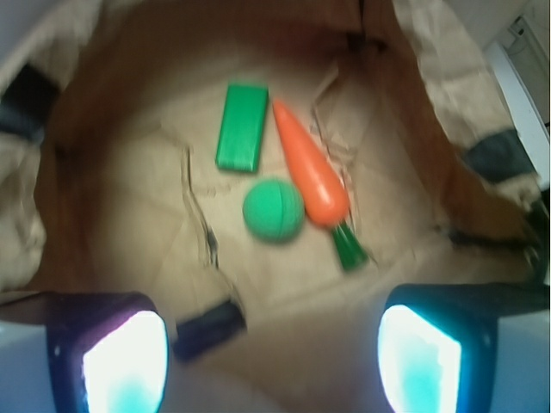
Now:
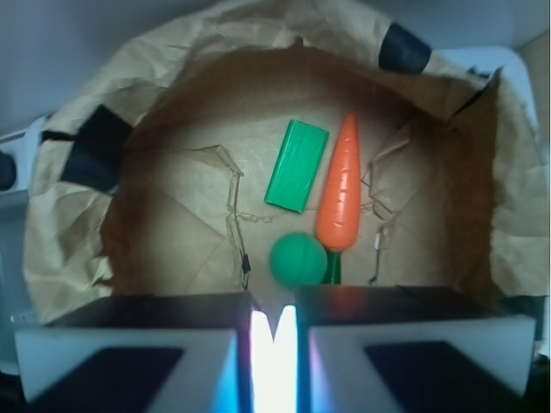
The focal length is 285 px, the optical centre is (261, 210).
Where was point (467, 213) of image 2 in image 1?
[423, 133]
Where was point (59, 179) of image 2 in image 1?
out of view
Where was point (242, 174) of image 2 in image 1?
[191, 148]
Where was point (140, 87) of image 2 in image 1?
[62, 46]
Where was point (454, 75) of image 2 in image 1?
out of view
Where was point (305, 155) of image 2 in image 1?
[247, 114]
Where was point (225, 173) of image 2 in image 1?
[174, 152]
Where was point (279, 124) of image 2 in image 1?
[217, 95]
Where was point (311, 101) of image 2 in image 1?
[242, 67]
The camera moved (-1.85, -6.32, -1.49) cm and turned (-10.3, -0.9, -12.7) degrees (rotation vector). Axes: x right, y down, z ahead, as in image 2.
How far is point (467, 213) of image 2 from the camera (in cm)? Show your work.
In image 1: (423, 133)
Lens distortion: too large to triangulate
Depth ~ 19.6 cm
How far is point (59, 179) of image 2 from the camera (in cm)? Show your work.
In image 1: out of view, so can't triangulate
Depth ~ 11.7 cm
